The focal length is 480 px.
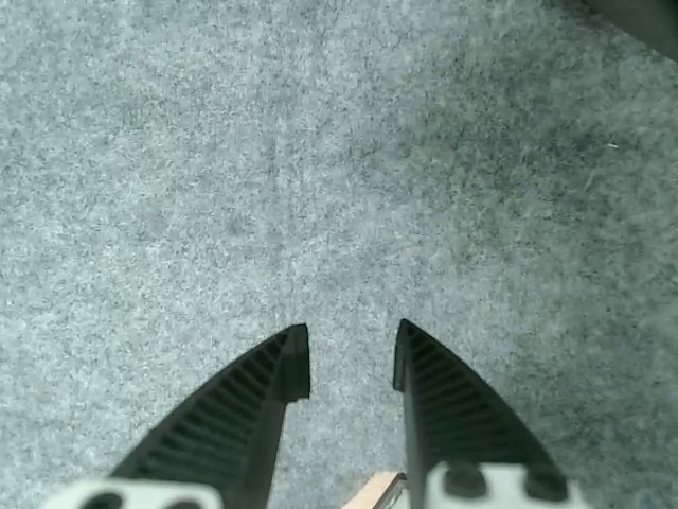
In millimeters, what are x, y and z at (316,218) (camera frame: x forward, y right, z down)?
(206, -5, -13)

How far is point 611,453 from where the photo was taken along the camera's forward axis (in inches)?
8.21

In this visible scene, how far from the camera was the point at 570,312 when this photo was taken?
20.1 centimetres

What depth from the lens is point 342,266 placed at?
8.18 inches

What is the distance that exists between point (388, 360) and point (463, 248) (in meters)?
0.058

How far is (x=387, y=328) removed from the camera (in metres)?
0.210

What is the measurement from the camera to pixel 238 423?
91 mm

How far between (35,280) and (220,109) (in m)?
0.118

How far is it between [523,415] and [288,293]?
115mm

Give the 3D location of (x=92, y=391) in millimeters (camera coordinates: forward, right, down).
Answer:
(231, -112, 68)

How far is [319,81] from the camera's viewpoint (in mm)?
196

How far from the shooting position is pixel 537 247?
198 mm

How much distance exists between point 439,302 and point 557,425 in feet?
0.244

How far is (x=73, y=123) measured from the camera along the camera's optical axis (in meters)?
0.209

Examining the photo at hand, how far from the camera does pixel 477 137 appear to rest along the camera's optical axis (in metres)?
0.193

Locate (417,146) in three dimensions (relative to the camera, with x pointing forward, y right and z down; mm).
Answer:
(196, 36, -41)

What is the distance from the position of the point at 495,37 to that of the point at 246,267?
137mm

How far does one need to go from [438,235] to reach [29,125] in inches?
7.19
